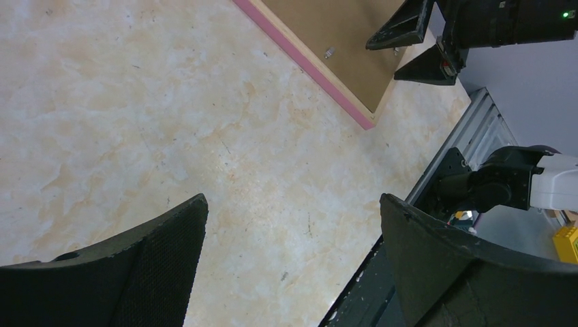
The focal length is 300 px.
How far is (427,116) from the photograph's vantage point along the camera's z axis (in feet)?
1.771

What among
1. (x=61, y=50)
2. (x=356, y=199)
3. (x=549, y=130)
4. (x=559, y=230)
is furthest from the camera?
(x=559, y=230)

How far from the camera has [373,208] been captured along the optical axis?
1.425 feet

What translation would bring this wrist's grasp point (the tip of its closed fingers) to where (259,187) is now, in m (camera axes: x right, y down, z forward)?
(-0.041, 0.009, 0.201)

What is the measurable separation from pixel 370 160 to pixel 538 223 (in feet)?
1.654

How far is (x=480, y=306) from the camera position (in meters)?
0.069

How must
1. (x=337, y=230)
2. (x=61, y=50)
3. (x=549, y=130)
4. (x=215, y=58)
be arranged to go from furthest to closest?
(x=549, y=130) → (x=337, y=230) → (x=215, y=58) → (x=61, y=50)

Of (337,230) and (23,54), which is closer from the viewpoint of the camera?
(23,54)

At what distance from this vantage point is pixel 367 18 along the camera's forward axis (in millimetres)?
476

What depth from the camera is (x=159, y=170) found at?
29.9cm

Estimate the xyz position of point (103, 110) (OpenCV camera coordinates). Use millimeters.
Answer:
(-185, -51, 283)

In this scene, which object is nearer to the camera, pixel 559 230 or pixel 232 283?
pixel 232 283

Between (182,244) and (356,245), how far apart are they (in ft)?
1.085

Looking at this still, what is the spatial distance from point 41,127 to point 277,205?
0.791 feet

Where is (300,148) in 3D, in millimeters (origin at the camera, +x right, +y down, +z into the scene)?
(8, -20, 389)

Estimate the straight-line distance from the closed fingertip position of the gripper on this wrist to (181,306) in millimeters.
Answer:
67

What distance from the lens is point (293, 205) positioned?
36.9 cm

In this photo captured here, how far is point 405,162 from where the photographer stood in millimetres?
488

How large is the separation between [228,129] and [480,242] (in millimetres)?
295

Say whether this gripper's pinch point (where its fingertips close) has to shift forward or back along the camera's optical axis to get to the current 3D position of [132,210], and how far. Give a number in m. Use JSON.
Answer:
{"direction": "forward", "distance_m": 0.132}

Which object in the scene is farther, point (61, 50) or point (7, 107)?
point (61, 50)

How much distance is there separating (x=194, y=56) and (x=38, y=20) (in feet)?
0.459

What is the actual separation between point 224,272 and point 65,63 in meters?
0.257

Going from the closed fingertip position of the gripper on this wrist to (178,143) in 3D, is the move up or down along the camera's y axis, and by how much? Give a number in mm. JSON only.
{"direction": "up", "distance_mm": 41}

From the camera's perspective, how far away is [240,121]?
1.160 feet

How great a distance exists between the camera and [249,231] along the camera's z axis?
33.6 centimetres

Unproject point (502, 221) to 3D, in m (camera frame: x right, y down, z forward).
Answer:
(0.419, 0.117, 0.587)
